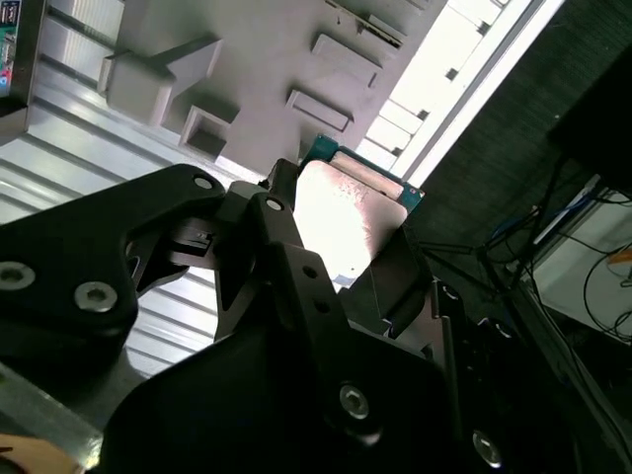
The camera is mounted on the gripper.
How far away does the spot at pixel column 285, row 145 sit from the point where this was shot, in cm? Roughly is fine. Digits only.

36

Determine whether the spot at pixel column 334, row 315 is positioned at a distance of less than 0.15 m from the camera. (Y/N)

Y

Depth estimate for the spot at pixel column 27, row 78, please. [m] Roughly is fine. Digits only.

0.32

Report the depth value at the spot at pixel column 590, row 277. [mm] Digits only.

1309

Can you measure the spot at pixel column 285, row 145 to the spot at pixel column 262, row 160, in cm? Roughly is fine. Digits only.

3

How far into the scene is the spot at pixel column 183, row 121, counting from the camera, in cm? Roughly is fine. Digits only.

35

